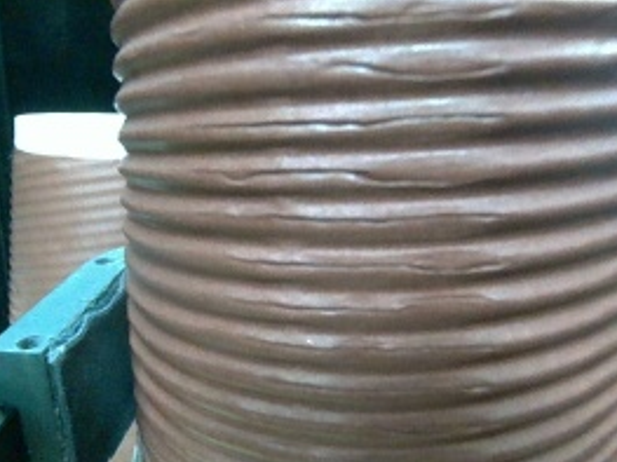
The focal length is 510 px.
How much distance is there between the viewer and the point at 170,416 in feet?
0.207

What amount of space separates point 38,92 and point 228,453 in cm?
143.1

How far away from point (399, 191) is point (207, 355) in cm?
2.8

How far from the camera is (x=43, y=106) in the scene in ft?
4.229

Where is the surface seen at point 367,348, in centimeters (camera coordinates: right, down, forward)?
(0.6, 1.2, 5.0)

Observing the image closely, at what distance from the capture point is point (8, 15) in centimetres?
122.2

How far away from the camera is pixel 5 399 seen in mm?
66

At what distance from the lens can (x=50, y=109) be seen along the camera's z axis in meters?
1.291

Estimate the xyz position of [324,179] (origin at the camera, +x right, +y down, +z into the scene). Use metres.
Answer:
(0.002, -0.005, 0.049)

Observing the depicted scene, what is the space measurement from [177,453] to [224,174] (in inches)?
1.42

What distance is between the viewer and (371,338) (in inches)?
1.98

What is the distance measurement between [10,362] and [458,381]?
0.178 ft

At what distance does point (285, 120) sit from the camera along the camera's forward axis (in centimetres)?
4.9

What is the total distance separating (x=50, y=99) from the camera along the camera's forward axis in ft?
4.214

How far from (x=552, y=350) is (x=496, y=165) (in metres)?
0.021

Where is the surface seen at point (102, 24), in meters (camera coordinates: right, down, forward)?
(-0.493, -0.494, 1.242)

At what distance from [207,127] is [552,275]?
39mm

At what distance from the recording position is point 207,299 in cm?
5.5
